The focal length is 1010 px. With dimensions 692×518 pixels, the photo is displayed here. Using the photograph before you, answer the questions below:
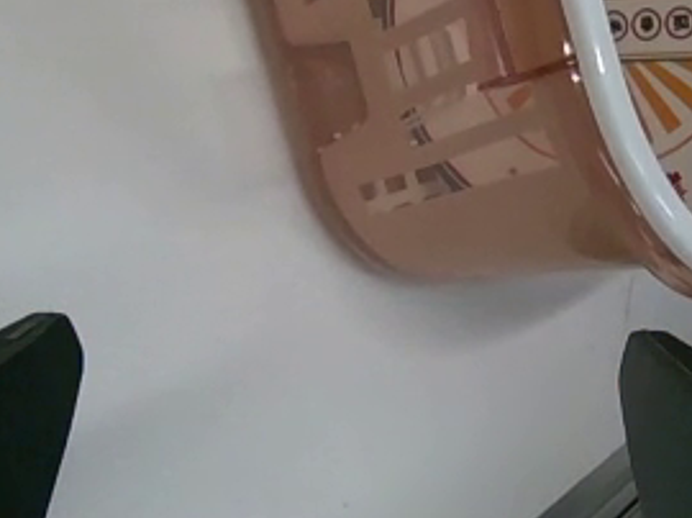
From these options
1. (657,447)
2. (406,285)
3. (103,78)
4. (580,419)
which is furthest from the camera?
(580,419)

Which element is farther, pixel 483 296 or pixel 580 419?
pixel 580 419

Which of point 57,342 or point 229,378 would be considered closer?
point 57,342

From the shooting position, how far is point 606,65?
0.959 feet

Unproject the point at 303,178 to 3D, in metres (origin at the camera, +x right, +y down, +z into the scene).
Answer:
(-0.018, -0.034, 0.428)

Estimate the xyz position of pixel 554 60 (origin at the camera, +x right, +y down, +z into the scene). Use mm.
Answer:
(62, -59, 296)

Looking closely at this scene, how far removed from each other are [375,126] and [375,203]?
34 millimetres

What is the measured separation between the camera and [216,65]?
40.5cm

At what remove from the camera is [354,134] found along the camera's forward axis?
39.4 centimetres

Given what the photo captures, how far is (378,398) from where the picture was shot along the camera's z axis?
438 mm

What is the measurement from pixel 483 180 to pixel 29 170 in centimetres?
15.4

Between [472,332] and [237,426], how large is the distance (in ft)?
0.496

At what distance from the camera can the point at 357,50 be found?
37.8 cm

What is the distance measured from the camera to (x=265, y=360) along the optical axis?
1.306 feet

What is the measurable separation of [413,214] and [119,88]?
120 mm

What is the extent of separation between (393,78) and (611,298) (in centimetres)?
27.6

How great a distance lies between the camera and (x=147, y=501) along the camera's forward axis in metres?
0.352

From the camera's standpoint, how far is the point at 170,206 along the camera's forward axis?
378mm

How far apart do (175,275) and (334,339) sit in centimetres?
8.2

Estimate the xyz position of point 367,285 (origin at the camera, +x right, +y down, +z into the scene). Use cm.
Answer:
(1.0, 1.2, 44.5)

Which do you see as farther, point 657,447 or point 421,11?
point 421,11

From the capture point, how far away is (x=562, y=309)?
55.0cm

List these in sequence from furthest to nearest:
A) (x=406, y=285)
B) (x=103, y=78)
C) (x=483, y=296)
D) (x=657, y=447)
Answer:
(x=483, y=296) > (x=406, y=285) > (x=103, y=78) > (x=657, y=447)
